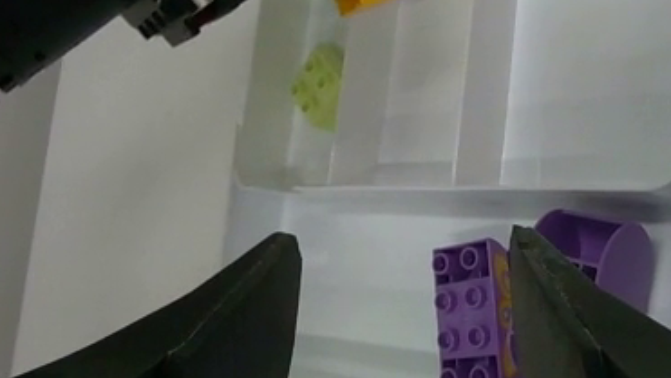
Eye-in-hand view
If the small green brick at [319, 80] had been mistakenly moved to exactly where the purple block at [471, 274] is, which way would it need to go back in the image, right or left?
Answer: Left.
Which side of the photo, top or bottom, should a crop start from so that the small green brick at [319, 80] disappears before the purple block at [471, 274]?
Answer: Top.
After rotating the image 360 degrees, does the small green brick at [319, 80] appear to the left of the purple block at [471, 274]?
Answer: Yes.
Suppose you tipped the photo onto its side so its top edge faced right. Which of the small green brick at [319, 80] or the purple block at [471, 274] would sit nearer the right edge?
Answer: The small green brick.
